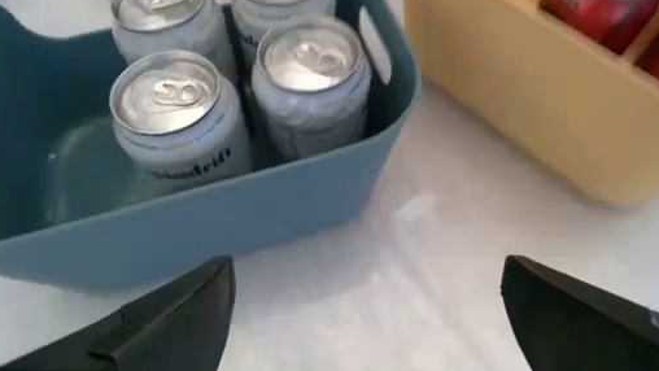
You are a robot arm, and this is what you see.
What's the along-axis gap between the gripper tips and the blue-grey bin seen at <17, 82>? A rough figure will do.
Approx. 20 cm.
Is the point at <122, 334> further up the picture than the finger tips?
No.
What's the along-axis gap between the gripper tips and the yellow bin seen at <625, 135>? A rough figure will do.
Approx. 15 cm.
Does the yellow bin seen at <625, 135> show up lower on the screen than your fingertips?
No.
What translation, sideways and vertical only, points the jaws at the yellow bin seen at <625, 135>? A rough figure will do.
Jog 16 cm right and 1 cm up.
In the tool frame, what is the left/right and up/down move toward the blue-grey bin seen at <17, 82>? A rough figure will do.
Go 23 cm left and 3 cm up.
